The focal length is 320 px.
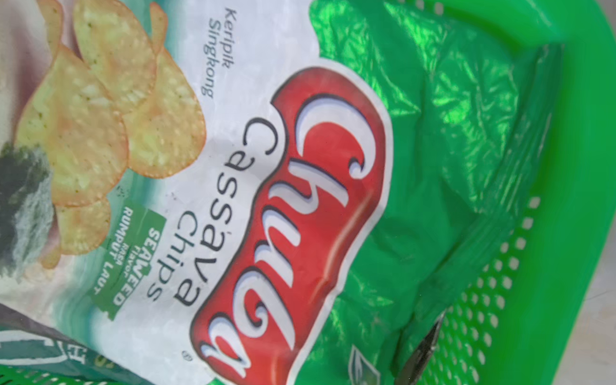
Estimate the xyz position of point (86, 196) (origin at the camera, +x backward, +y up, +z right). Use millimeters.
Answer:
(-178, -3, -107)

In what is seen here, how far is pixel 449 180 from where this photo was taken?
4.25 inches

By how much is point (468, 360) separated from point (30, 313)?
8.74 inches

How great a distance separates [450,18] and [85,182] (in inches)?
6.98

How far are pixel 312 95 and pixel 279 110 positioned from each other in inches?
0.62

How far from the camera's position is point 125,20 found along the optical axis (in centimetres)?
15.6

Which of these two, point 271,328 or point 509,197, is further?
point 271,328

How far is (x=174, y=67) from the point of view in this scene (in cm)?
15.3

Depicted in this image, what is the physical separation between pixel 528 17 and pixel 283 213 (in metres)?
0.103

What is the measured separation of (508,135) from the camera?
0.097 meters

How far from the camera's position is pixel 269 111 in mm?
137

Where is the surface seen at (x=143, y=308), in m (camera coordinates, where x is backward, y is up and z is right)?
(-0.158, -0.051, -0.075)

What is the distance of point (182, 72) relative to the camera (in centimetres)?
15.1

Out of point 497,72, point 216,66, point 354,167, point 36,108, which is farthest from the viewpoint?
point 36,108

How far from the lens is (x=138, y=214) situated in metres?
0.167

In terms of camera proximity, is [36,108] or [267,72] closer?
[267,72]

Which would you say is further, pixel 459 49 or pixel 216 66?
pixel 216 66

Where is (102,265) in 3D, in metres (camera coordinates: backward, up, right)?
(-0.175, -0.035, -0.100)

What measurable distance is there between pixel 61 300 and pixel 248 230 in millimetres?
118

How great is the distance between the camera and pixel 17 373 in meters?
0.213

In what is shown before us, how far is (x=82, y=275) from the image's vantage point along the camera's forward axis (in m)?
0.180

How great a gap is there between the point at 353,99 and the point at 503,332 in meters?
0.095

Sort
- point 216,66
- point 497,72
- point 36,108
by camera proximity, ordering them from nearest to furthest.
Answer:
1. point 497,72
2. point 216,66
3. point 36,108
